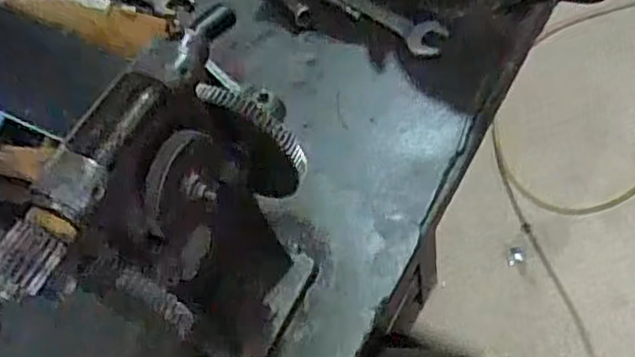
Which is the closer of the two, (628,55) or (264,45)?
(264,45)

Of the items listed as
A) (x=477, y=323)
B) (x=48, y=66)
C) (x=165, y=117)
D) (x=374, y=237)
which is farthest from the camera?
(x=477, y=323)

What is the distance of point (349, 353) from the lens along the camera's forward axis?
0.389 m

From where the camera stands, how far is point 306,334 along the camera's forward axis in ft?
1.308

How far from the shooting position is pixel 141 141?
29.2cm

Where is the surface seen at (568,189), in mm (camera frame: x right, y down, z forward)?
(437, 19, 1129)

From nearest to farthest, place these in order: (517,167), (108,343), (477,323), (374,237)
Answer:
(108,343), (374,237), (477,323), (517,167)

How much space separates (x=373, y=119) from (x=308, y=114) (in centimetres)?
4.8

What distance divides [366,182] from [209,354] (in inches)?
6.17

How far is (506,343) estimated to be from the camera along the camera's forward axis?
3.207ft

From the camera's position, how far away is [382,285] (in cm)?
41.6

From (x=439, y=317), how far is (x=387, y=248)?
62.2cm

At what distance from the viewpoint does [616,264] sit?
3.347 ft

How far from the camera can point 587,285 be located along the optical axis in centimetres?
101.1

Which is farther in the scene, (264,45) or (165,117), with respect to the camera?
(264,45)

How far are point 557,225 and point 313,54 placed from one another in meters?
0.680

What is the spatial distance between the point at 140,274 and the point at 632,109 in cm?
110.1

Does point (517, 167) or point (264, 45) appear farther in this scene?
point (517, 167)

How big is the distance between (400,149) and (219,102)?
0.599 ft

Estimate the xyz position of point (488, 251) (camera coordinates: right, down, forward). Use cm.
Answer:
(28.3, 12.0, 107.4)

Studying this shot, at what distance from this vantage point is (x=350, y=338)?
0.396m

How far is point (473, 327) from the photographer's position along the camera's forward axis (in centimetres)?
99.8

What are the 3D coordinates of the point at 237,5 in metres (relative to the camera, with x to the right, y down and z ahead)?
(-0.064, -0.142, 0.576)
